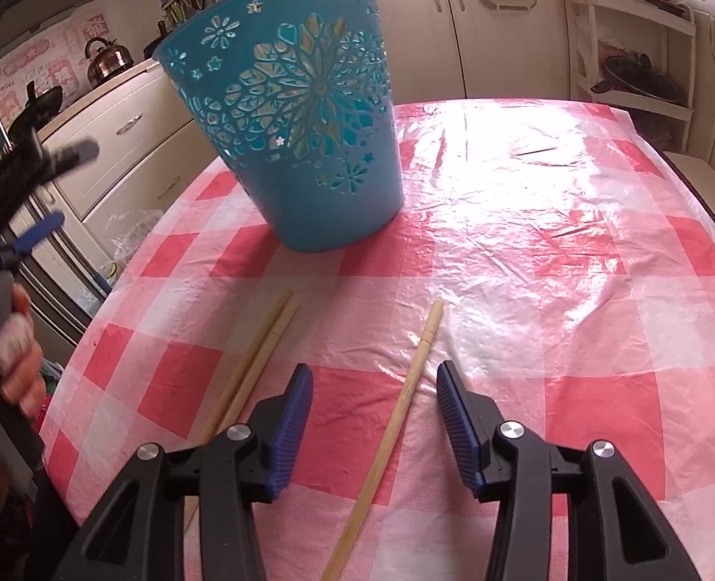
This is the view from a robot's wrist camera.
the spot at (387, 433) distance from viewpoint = 118 mm.
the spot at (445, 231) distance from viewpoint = 184 mm.
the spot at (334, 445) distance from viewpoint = 121 mm.
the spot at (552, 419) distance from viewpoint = 98 mm.
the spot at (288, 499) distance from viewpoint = 109 mm.
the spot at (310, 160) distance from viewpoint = 152 mm.
